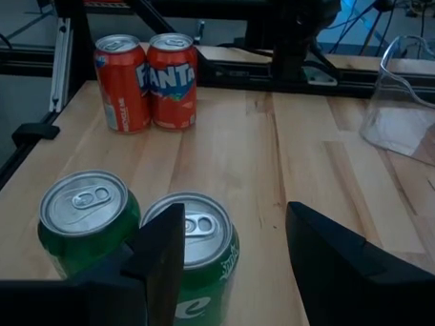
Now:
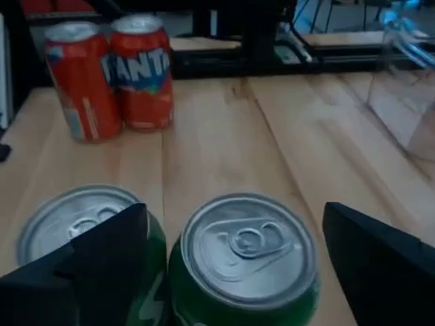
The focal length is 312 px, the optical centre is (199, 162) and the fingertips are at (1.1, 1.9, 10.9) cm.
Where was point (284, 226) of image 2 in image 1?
[215, 218]
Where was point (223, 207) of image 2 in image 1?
[179, 201]
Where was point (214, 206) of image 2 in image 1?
[173, 199]
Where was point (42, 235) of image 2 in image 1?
[57, 200]
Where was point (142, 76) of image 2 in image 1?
[169, 85]
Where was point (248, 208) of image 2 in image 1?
[195, 204]
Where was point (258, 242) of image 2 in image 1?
[194, 227]
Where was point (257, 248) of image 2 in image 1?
[190, 230]
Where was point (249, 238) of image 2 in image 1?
[188, 224]
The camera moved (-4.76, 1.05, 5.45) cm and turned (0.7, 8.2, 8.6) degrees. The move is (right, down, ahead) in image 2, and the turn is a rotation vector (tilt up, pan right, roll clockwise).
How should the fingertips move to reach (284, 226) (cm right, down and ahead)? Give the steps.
In image 1: (215, 218)
Lens distortion: small
Without the rotation = (215, 218) rotated by (-0.7, -8.2, -8.6) degrees = (179, 222)
Parallax in x = 179 - 284 = -105 px
Pixels from centre = 179 - 199 = -20 px
Depth = (focal length * move right - pixels from centre * move ahead) / parallax = (312 * (-4.76) - (-20) * 5.45) / (-105) = (-1485.12 - (-109)) / (-105) = -1376.12 / (-105) = 13.1 cm
Right of the camera = (x - centre x) * depth / focal length = (284 - 199) * 13.1 / 312 = 3.6 cm
Down from the camera = (y - centre y) * depth / focal length = (226 - 162) * 13.1 / 312 = 2.7 cm
From the fingertips = (right, down, depth) - fingertips = (3.6, 2.7, 13.1) - (1.1, 1.9, 10.9) = (2.5, 0.8, 2.2) cm
Would closing now pinch that exact spot? no
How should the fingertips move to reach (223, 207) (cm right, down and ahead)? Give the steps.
In image 1: (179, 201)
Lens distortion: small
Without the rotation = (179, 201) rotated by (-0.7, -8.2, -8.6) degrees = (140, 212)
Parallax in x = 140 - 223 = -83 px
Pixels from centre = 140 - 199 = -59 px
Depth = (focal length * move right - pixels from centre * move ahead) / parallax = (312 * (-4.76) - (-59) * 5.45) / (-83) = (-1485.12 - (-321.55)) / (-83) = -1163.57 / (-83) = 14.0 cm
Right of the camera = (x - centre x) * depth / focal length = (223 - 199) * 14.0 / 312 = 1.1 cm
Down from the camera = (y - centre y) * depth / focal length = (207 - 162) * 14.0 / 312 = 2.0 cm
From the fingertips = (right, down, depth) - fingertips = (1.1, 2.0, 14.0) - (1.1, 1.9, 10.9) = (0.0, 0.1, 3.1) cm
Would closing now pinch that exact spot? no
